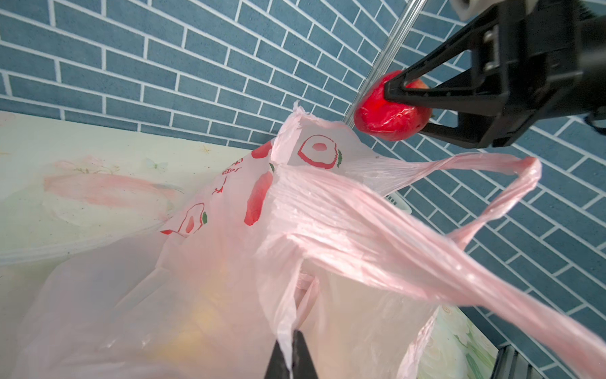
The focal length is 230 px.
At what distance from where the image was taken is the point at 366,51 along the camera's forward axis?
0.74m

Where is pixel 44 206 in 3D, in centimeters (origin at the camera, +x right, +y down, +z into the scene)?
(-33.1, 2.0, 26.8)

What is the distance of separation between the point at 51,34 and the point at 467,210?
36.45 inches

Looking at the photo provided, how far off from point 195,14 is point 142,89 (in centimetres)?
17.6

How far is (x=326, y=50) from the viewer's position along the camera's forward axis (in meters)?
0.66

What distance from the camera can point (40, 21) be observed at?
1.137 feet

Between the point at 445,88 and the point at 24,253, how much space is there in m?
0.43

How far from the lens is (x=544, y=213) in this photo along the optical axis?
1.717ft

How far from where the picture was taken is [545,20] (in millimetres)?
145

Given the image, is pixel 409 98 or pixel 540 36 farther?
pixel 409 98

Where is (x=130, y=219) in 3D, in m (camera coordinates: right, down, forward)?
(-0.252, 0.041, 0.313)

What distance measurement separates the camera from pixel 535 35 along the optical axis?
147 mm

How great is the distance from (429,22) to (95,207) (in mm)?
893

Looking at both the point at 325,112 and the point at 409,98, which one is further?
the point at 325,112

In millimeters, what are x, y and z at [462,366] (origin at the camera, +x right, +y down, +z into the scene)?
(302, 314, 426)

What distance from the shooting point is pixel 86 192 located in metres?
0.31

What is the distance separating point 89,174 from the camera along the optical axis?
0.34 meters

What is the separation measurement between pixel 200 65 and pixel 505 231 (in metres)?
0.80

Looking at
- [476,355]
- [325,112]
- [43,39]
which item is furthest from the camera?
[325,112]

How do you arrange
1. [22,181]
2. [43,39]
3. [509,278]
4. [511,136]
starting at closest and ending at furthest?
[511,136] < [22,181] < [43,39] < [509,278]

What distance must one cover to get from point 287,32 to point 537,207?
680 mm

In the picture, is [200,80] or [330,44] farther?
[330,44]

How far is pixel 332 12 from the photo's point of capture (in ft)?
2.00
